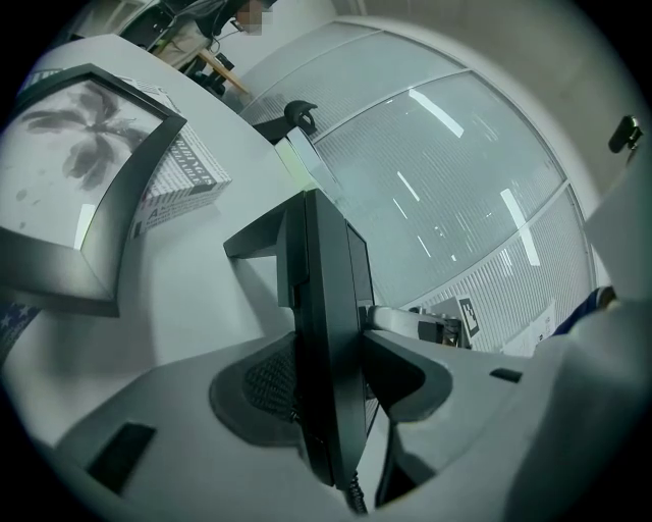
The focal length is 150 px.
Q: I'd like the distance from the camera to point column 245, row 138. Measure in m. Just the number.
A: 0.303
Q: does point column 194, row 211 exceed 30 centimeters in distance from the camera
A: no
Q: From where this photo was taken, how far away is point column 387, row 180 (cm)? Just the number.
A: 72.1
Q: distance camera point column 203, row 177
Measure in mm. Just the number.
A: 93
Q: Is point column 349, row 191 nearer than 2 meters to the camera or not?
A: yes
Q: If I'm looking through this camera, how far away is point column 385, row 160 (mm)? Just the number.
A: 718
